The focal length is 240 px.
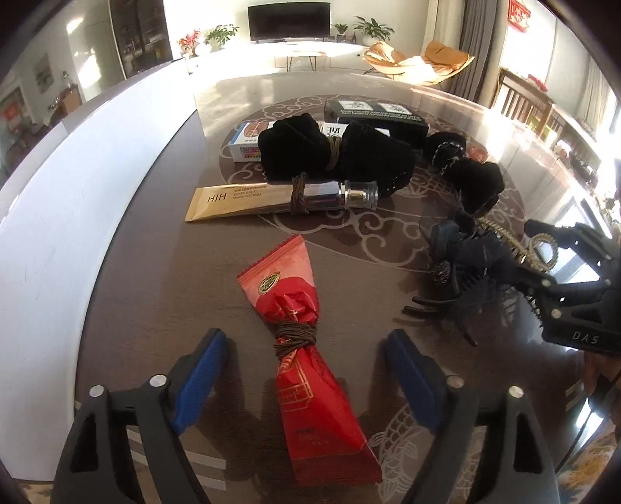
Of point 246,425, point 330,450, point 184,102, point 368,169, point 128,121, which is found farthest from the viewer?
point 184,102

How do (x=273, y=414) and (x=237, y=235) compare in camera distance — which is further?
(x=237, y=235)

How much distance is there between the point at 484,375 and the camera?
0.316 ft

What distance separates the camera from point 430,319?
117mm

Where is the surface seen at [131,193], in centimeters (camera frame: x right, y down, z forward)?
(-17.4, -7.5, 18.6)

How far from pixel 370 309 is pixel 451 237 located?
0.059 m

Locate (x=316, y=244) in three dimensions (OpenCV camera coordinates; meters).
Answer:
(0.008, -0.015, 0.144)

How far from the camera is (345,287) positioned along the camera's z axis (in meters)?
0.129

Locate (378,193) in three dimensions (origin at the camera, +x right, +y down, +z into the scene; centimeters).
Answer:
(4.7, -4.8, 14.3)

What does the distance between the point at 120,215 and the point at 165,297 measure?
0.386ft

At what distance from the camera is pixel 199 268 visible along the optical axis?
0.140 m

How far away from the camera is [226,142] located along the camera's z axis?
21.7cm

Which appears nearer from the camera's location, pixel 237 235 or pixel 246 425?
pixel 246 425

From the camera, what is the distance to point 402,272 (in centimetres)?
13.2

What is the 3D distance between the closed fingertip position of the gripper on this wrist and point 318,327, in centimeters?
1.5

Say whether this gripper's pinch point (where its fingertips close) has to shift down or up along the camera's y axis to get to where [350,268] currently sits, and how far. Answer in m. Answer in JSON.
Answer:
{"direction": "up", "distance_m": 0.035}

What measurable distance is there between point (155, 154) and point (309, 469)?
0.315 meters

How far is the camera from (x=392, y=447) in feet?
0.275

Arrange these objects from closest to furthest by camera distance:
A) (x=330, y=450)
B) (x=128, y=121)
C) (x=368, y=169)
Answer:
(x=330, y=450)
(x=368, y=169)
(x=128, y=121)

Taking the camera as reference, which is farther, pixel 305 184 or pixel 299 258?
pixel 305 184

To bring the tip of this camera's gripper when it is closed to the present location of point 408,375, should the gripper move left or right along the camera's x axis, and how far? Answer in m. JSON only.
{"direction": "right", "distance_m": 0.041}

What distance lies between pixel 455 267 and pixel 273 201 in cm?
11.3

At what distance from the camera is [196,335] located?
11.8cm

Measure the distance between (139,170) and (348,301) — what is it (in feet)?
0.808

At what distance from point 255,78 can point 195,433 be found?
55.6 cm

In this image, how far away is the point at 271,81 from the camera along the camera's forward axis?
34.5cm

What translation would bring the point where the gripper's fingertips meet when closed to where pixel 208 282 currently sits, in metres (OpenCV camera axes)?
(-0.057, -0.026, 0.004)
